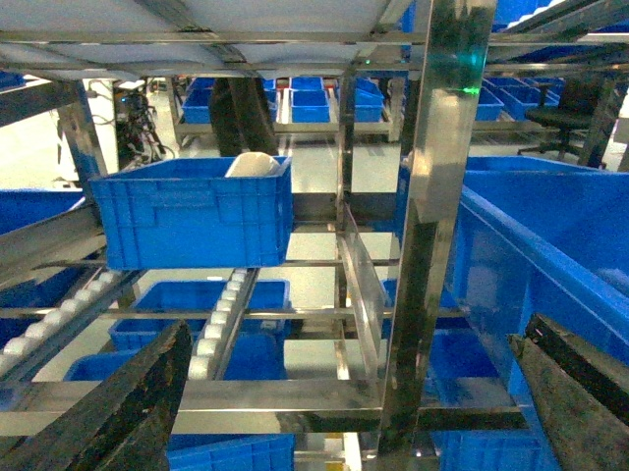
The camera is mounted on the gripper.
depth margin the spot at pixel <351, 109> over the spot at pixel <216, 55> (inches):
14.8
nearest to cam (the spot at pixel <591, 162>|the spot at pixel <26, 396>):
spot at pixel <26, 396>
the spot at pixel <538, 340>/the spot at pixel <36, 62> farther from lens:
spot at pixel <36, 62>
